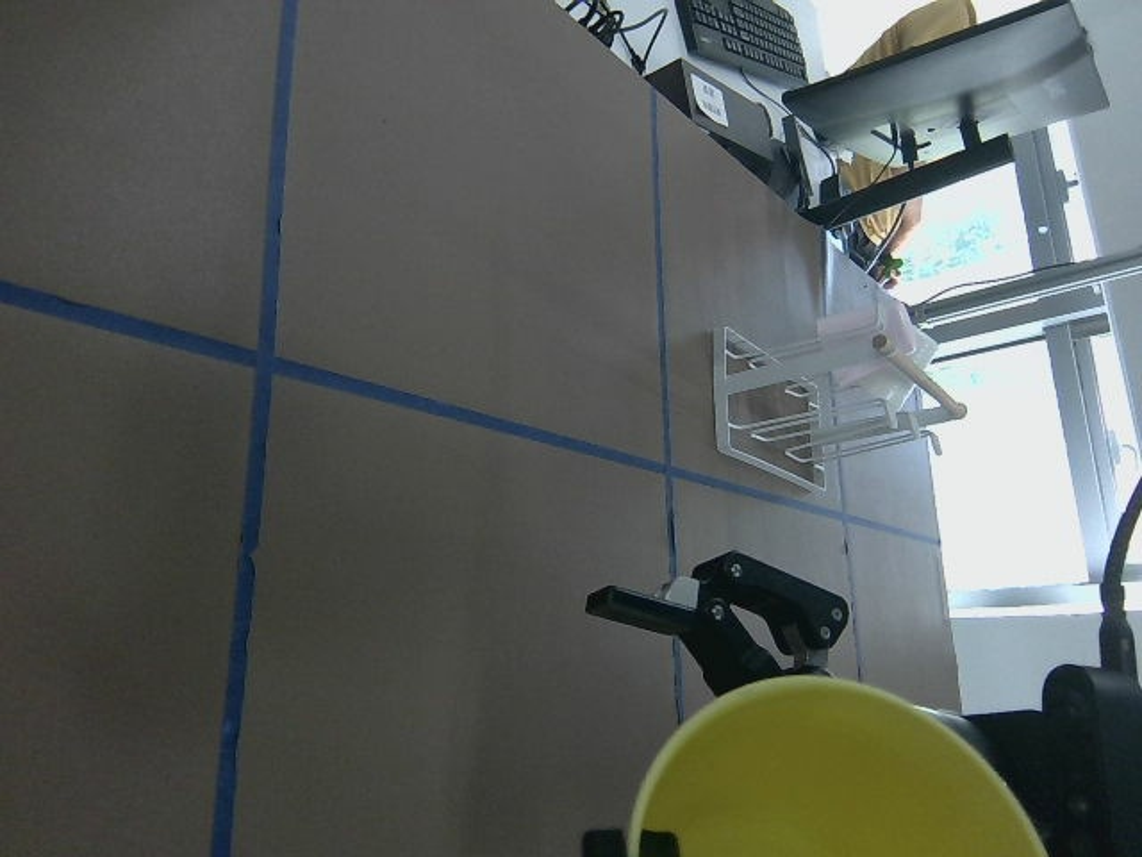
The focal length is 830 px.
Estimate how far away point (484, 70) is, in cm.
63.3
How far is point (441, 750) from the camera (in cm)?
48.8
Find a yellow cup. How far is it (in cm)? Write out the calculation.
Location: (798, 766)
Opposite edges: (652, 766), (989, 766)
Size in pixels = 989 - 652 = 337 px
Physical size ~ 8.9 cm
Depth = focal length * physical size / size in pixels = 830 * 8.9 / 337 = 21.9 cm
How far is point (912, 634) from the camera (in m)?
1.157
